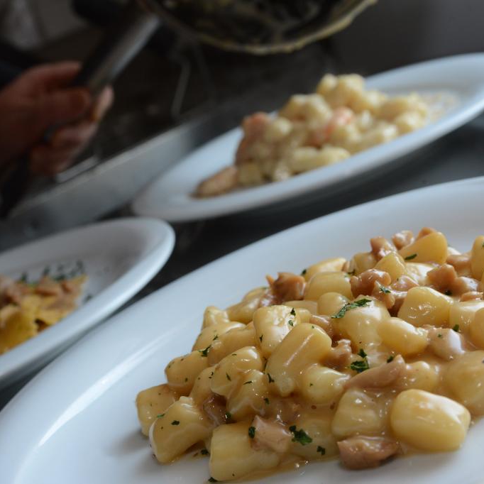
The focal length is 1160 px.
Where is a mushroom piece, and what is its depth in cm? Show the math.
Pixel: (365, 451)
Opposite edges: (340, 453), (398, 448)
Apparent span = sqrt((398 - 340)**2 + (453 - 448)**2) = 58 px
True span ~ 2.3 cm
Depth = focal length * true span / apparent span = 1160 * 2.3 / 58 = 46.0 cm
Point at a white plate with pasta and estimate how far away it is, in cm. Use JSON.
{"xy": [342, 146], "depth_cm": 78.0}
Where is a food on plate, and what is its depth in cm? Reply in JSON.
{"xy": [357, 359], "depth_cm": 50.2}
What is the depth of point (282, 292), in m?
0.56
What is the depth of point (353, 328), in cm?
50.3
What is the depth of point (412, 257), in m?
0.55
